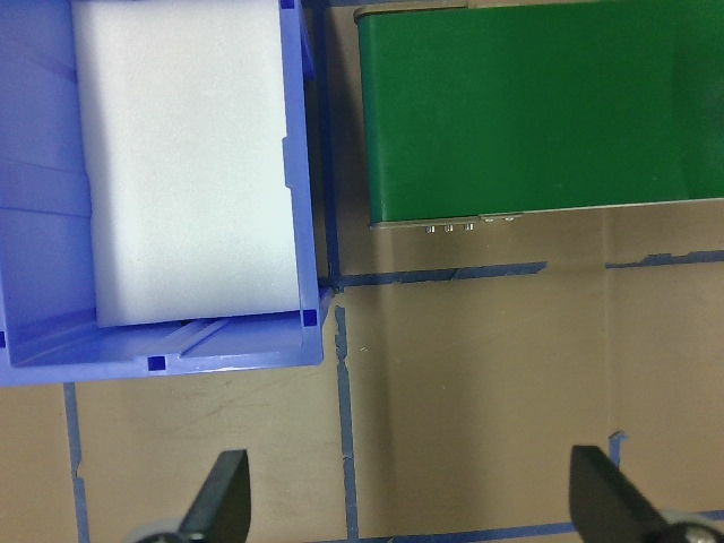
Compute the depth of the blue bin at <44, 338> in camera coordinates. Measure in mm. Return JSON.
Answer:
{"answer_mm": 356}
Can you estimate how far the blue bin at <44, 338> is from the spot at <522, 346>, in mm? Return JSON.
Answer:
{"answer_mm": 372}
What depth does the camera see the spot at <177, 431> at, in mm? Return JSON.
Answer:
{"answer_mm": 466}
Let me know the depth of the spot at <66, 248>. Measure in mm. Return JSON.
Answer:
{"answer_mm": 384}
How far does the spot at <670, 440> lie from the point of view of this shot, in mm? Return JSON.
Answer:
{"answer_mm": 468}
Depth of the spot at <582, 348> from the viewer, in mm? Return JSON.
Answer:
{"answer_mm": 462}
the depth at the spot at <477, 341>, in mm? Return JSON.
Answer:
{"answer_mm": 461}
